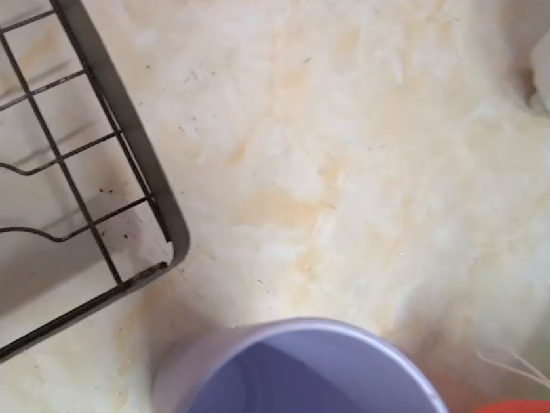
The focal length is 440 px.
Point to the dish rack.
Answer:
(116, 105)

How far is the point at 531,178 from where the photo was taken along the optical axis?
334 mm

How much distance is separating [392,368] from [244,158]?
0.15 m

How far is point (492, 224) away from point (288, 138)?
138mm

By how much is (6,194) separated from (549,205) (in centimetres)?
33.0

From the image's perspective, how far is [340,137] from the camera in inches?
11.35

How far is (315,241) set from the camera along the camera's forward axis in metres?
0.27

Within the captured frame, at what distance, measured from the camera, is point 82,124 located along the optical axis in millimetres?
218

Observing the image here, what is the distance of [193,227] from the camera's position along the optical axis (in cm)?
24.4

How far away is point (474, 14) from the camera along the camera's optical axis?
341mm

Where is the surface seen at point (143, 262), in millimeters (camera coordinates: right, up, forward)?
(-72, -28, 229)

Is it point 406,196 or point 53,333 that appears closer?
point 53,333

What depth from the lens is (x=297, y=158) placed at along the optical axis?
275mm

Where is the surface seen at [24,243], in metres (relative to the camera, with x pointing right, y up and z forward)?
(-0.126, -0.018, 0.200)

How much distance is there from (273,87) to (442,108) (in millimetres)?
113

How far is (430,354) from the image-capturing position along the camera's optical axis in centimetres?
28.6

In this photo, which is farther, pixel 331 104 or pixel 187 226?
pixel 331 104
